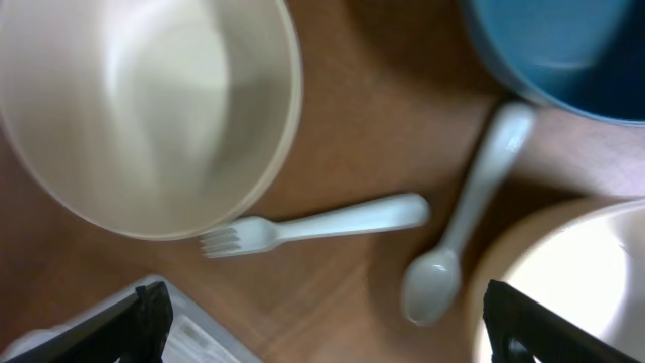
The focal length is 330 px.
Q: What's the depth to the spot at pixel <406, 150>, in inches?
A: 8.7 inches
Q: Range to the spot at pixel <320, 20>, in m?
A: 0.215 meters
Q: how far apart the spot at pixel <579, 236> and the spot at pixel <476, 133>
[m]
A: 0.100 meters
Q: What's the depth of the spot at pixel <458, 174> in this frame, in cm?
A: 22.1 centimeters
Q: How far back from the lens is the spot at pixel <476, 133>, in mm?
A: 215 millimeters
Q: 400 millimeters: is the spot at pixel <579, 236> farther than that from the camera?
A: no
